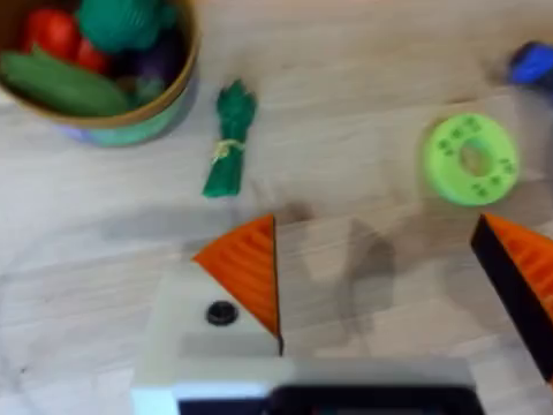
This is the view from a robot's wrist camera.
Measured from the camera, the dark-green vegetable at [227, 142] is thirty-five centimetres away.
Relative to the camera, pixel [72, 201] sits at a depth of thirty-four centimetres.
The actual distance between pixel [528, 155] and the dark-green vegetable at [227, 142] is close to thirty centimetres.
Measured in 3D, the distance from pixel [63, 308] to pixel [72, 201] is nine centimetres.
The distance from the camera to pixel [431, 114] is forty-one centimetres.
